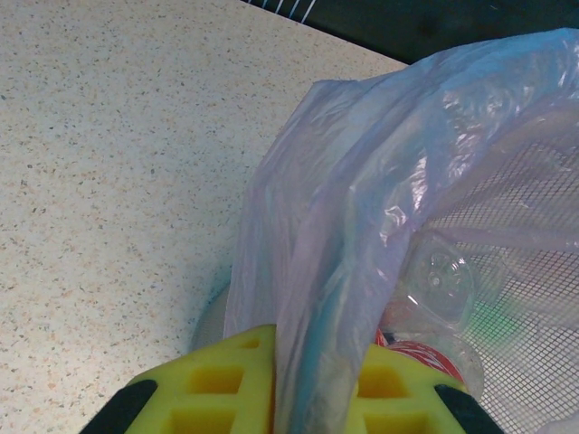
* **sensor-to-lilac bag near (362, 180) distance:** 7.1 cm
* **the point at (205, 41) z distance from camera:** 39.8 cm
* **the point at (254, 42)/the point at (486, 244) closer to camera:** the point at (486, 244)
